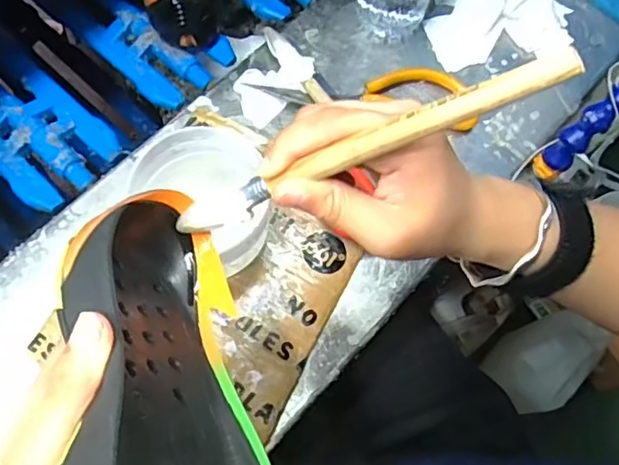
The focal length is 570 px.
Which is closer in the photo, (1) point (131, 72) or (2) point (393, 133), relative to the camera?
(2) point (393, 133)

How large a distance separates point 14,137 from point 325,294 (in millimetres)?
306

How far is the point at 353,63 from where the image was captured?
517 millimetres

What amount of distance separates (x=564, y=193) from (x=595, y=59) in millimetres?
336

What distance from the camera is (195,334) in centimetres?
27.8

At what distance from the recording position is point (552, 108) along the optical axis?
0.53m

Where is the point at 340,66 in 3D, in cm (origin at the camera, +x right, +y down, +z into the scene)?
(2.7, -14.9, 51.3)

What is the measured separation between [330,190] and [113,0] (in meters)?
0.44

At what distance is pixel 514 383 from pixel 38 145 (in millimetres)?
869

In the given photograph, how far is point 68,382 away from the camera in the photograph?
0.19 meters

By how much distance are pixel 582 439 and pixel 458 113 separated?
4.493ft

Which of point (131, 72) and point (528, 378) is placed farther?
point (528, 378)

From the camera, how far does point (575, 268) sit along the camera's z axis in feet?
0.95

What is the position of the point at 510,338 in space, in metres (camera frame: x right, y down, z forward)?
(0.395, 0.209, 1.130)

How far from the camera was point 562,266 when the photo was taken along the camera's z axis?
11.26 inches

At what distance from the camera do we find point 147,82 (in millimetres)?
529

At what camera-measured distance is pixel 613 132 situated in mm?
658

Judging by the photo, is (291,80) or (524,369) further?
(524,369)

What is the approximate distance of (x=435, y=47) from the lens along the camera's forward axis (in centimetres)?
53.6

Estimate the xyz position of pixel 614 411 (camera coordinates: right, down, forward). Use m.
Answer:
(0.665, 0.391, 1.254)

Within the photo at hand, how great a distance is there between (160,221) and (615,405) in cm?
126.0

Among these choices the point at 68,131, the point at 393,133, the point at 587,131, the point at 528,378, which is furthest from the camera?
the point at 528,378

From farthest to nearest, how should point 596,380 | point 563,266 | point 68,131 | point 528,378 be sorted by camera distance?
1. point 596,380
2. point 528,378
3. point 68,131
4. point 563,266
